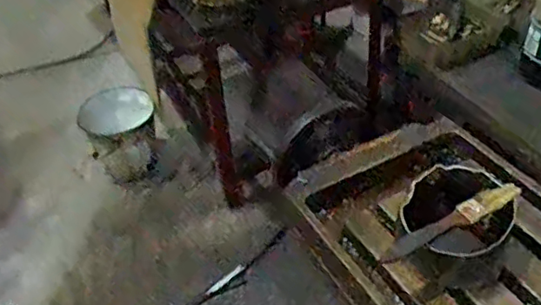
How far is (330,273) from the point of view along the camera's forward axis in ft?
1.983

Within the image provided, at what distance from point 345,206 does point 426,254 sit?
131mm

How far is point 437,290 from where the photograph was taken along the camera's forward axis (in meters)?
0.540

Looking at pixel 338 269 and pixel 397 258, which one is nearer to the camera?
pixel 397 258

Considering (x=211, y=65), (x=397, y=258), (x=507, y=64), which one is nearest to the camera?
(x=211, y=65)

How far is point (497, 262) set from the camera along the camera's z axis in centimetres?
54.6

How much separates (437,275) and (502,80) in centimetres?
130.8

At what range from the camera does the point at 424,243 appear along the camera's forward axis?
536 mm

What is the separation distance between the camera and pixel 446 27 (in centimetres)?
166.7

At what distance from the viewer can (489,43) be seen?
1673 millimetres

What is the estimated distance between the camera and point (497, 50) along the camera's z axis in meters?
1.686

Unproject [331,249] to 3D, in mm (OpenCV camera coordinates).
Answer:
(63, 99, 594)

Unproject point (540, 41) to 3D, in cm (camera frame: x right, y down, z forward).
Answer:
(67.2, -27.6, 144.4)

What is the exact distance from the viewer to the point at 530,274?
54.5 centimetres

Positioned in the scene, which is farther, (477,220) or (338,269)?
(338,269)

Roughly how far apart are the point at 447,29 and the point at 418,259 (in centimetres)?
127.0

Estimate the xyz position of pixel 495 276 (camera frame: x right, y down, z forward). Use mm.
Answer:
(211, 116, 544)

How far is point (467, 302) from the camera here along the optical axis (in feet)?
1.762

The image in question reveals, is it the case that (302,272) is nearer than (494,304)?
No

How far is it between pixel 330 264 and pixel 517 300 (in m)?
0.180

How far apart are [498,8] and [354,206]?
1346 mm

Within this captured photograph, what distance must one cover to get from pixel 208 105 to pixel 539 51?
4.079ft

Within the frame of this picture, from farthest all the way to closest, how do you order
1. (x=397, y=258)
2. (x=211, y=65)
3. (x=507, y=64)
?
(x=507, y=64) → (x=397, y=258) → (x=211, y=65)
